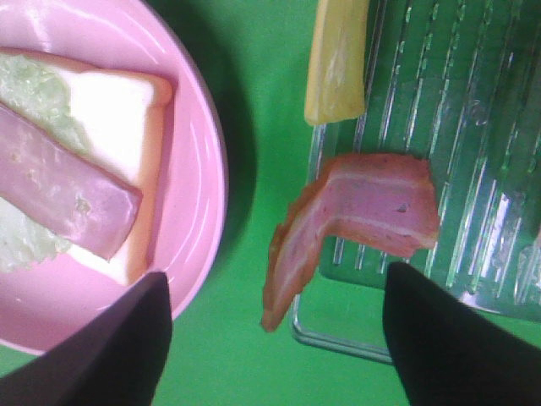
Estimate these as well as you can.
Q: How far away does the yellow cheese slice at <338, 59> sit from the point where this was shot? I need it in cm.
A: 15.0 cm.
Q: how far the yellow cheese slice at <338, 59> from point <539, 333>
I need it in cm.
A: 17.1 cm.
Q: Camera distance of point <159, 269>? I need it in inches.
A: 9.3 in.
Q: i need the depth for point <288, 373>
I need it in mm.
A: 246 mm.
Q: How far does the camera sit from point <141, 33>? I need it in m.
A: 0.206 m.
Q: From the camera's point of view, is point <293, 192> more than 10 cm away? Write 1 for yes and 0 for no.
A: 1
